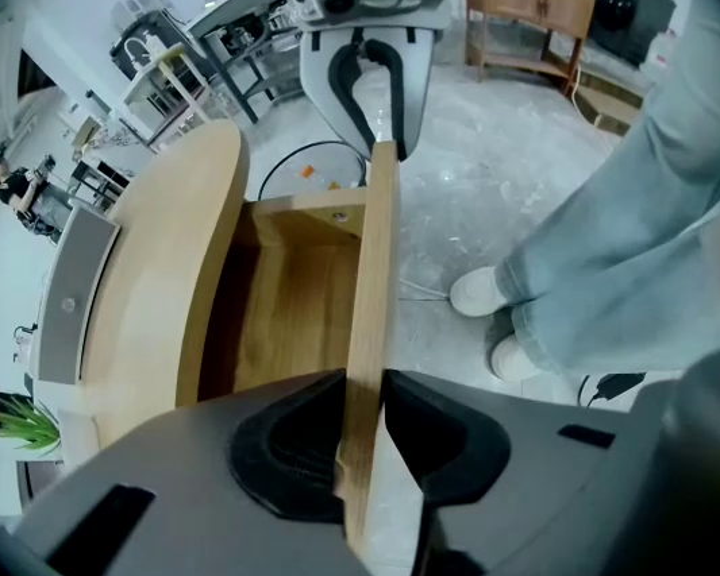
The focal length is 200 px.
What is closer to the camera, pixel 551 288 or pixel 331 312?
pixel 331 312

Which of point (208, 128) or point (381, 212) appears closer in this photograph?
point (381, 212)

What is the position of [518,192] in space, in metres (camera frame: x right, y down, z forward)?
(0.505, -0.299, 0.510)

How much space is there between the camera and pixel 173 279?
4.20 inches

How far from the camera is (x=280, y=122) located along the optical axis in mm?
966

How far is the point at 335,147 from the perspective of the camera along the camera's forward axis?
0.379 meters

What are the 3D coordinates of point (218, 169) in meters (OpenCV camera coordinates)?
(-0.118, -0.096, 0.132)

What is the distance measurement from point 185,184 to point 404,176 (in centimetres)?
64.3

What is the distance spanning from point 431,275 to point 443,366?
0.231m

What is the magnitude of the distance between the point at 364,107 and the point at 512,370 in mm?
1232

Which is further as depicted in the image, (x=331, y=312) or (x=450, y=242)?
(x=450, y=242)

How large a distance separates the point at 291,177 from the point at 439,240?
1.394ft

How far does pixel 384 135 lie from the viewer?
27.80 inches

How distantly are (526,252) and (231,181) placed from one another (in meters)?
0.448

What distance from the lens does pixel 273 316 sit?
0.168 m

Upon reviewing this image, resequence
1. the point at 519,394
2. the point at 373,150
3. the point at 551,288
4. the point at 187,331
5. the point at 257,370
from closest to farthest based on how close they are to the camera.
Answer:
the point at 187,331 < the point at 373,150 < the point at 257,370 < the point at 551,288 < the point at 519,394

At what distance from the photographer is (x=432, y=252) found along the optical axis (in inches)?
20.99

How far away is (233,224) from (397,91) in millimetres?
155

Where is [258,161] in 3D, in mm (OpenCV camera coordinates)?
(-527, -649, 874)

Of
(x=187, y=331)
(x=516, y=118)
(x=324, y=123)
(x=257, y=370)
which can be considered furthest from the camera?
(x=324, y=123)

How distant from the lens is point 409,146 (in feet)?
0.430

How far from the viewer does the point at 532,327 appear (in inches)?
13.08

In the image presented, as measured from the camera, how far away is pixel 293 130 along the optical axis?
0.892m
